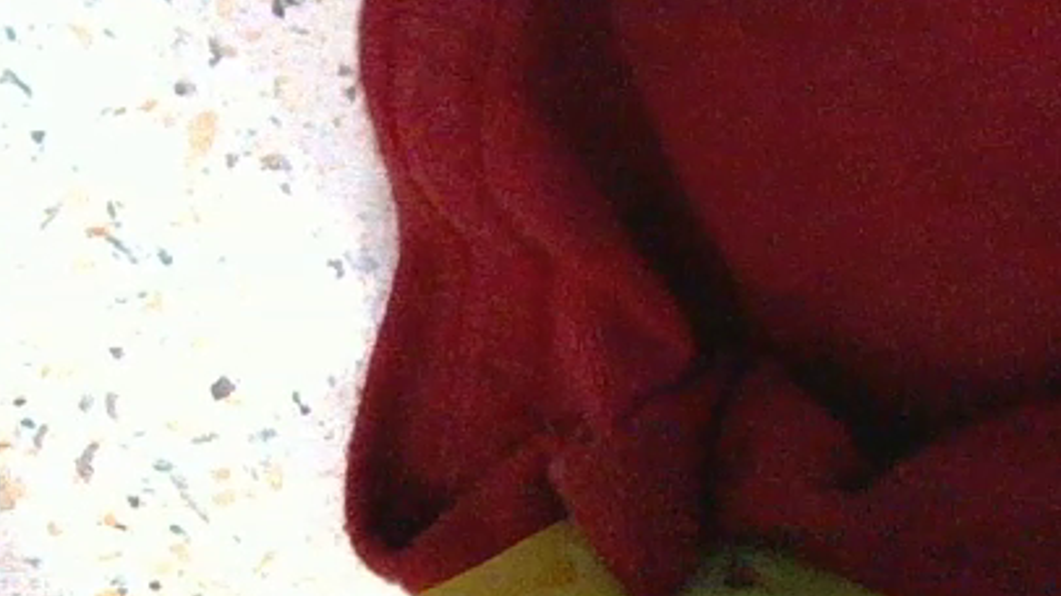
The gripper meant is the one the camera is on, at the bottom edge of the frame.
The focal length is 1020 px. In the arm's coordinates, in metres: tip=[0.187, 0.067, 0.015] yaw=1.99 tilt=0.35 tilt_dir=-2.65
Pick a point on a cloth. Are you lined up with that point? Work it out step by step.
Cloth: at (918, 27)
Where the gripper would land: (652, 564)
Gap right in the image ≈ 0.023 m
Gap up in the image ≈ 0.050 m
Image right, in the arm's axes = (cos(yaw), sin(yaw)) = (cos(1.99), sin(1.99)) = (-0.407, 0.913)
Image up, in the arm's axes = (-sin(yaw), cos(yaw)) = (-0.913, -0.407)
Move = gap right * image right + gap up * image up = 0.023 * (-0.407, 0.913) + 0.050 * (-0.913, -0.407) = (-0.055, 0.001) m
Goal = tip + move = (0.187, 0.067) + (-0.055, 0.001) = (0.132, 0.068) m
Length of the move = sqrt((-0.055)^2 + 0.001^2) = 0.055 m
Lined up (within 0.02 m)? 0.055 >= 0.02, so no
